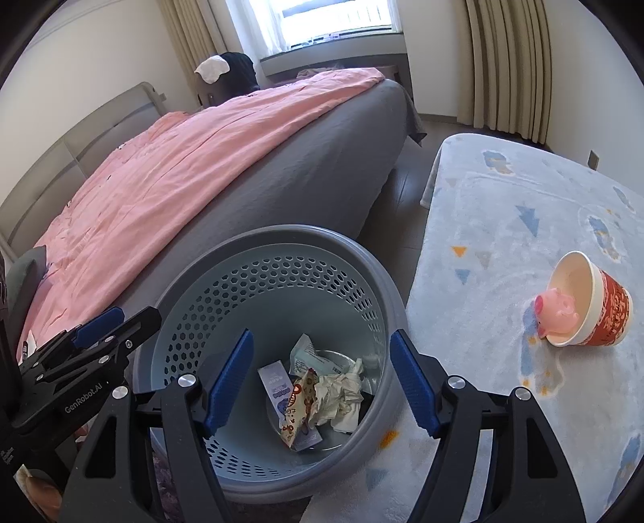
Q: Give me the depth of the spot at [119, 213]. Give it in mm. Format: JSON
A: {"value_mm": 316}
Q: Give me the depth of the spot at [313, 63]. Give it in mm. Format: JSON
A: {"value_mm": 1661}
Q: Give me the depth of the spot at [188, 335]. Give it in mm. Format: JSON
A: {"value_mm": 266}
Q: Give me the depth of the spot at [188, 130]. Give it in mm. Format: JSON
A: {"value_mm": 444}
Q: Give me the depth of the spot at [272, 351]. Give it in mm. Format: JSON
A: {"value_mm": 386}
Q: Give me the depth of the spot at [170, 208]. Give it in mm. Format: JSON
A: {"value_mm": 295}
